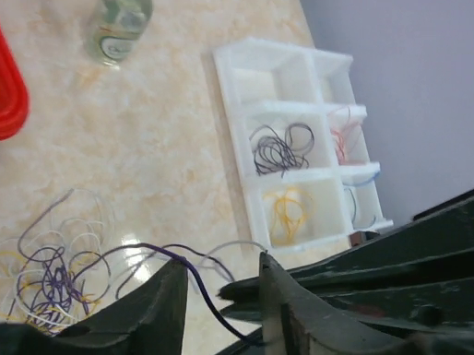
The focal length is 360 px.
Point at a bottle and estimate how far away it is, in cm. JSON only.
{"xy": [119, 20], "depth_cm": 44.8}
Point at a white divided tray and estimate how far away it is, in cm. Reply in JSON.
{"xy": [277, 85], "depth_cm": 72.2}
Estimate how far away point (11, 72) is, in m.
0.24
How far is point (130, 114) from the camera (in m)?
0.54
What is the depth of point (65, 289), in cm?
45.5
